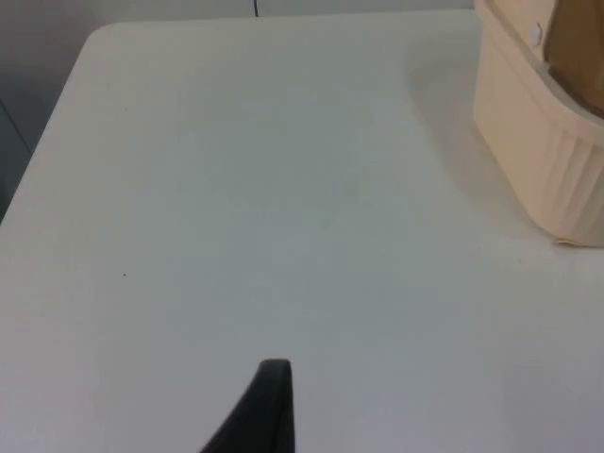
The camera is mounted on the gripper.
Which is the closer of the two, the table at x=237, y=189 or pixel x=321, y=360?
Comparing the table at x=237, y=189 with pixel x=321, y=360, the nearer to the camera is pixel x=321, y=360.
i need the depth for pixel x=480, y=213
Pixel x=480, y=213 appears at a camera distance of 50.0 cm.
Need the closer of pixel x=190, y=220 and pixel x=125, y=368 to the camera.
Checking pixel x=190, y=220 against pixel x=125, y=368, the one with less depth is pixel x=125, y=368.
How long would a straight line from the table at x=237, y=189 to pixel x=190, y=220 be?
Measured point to point, the table at x=237, y=189 and pixel x=190, y=220 are 5.5 cm apart.
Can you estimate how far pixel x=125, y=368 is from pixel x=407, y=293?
As the crow flies, pixel x=407, y=293 to pixel x=125, y=368 is 21.4 cm.
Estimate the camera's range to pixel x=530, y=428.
Pixel x=530, y=428 lies at roughly 37.0 cm from the camera.
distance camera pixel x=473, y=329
The depth of pixel x=473, y=329 is 42.2 cm.
